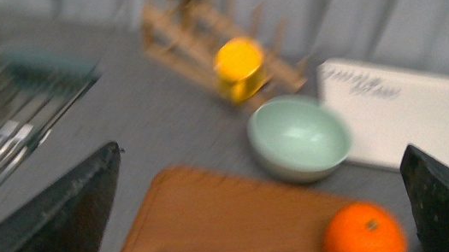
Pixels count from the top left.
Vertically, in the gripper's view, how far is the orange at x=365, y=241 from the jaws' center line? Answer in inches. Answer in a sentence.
For the arm to point straight at the orange at x=365, y=241, its up/down shift in the gripper's own frame is 8.8 inches down.
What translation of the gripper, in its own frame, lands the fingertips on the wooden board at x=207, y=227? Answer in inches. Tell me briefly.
Go 1.2 inches left, 10.5 inches down and 6.8 inches forward.
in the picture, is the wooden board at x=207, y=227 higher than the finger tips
No.
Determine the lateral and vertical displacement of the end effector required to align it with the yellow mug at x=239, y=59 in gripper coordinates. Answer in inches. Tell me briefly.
You'd move 0.5 inches right and 6.1 inches down.
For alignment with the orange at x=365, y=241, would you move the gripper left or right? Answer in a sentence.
To bring the tool in line with the orange at x=365, y=241, nudge it right.
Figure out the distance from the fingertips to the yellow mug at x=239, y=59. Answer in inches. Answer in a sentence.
The Euclidean distance from the gripper fingertips to the yellow mug at x=239, y=59 is 16.2 inches.
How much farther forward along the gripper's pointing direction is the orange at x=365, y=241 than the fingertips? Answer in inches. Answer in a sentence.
Only counting the approach direction, the orange at x=365, y=241 is forward of the fingertip plane by 4.9 inches.
